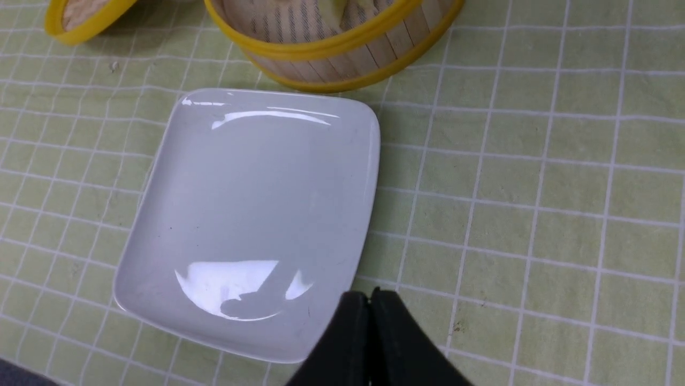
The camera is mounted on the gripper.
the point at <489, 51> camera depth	43 cm
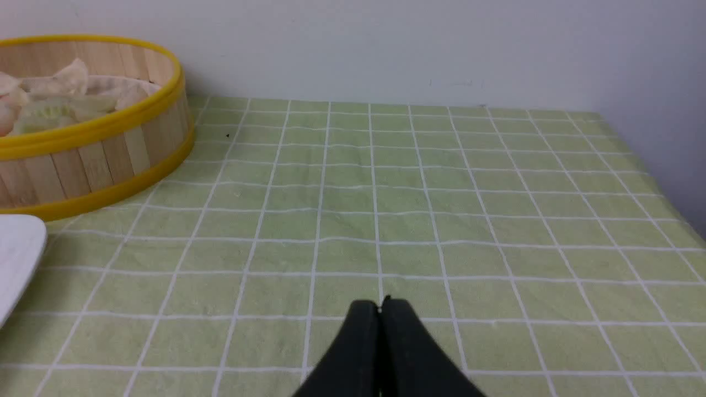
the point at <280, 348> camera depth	30 cm
